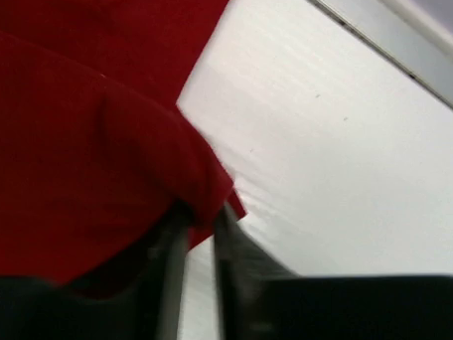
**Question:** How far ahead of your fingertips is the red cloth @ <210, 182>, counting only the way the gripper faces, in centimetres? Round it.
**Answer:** 1 centimeter

